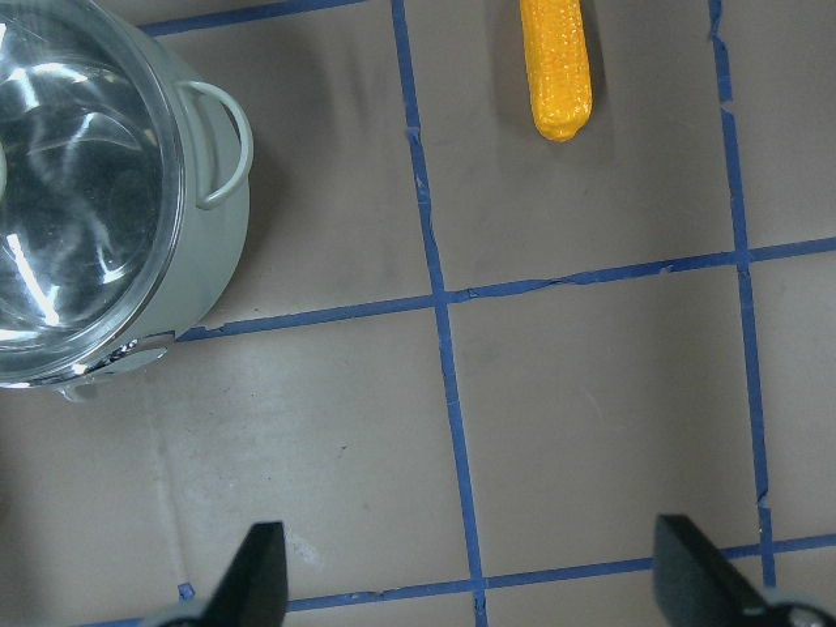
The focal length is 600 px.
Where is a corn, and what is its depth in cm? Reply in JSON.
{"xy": [555, 65], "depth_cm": 42.2}
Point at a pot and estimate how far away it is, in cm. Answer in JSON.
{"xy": [92, 196], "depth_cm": 38.8}
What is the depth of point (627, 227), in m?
0.47
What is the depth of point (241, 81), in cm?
46.5
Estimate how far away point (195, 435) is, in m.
0.49
